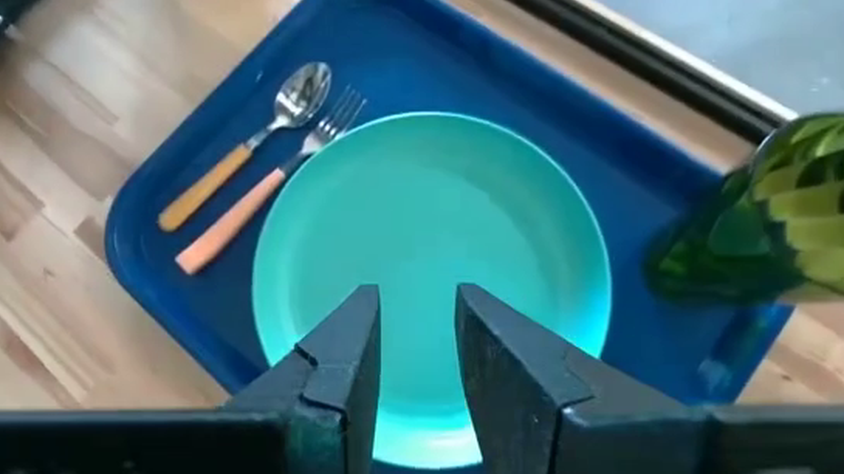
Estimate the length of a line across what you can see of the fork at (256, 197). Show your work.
Actual size ≈ 20.7 cm
Endpoints: (183, 270), (359, 96)
Apparent size = √((359 − 183)² + (270 − 96)²) = 247 px
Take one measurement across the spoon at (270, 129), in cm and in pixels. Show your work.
Actual size ≈ 18.8 cm
Endpoints: (178, 227), (329, 67)
Apparent size = √((329 − 178)² + (227 − 67)²) = 220 px
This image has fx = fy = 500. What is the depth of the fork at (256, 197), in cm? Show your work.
Distance from the camera = focal length × actual size ÷ apparent size = 500 × 20.7 ÷ 247 = 41.9 cm
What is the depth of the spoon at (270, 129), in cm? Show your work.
Distance from the camera = focal length × actual size ÷ apparent size = 500 × 18.8 ÷ 220 = 42.7 cm
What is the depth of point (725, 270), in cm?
27.9
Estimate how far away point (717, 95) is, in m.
0.401
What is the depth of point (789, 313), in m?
0.344
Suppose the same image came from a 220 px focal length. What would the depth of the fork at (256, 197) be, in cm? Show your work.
Distance from the camera = focal length × actual size ÷ apparent size = 220 × 20.7 ÷ 247 = 18.4 cm
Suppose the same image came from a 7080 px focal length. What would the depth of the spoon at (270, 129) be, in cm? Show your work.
Distance from the camera = focal length × actual size ÷ apparent size = 7080 × 18.8 ÷ 220 = 605.0 cm
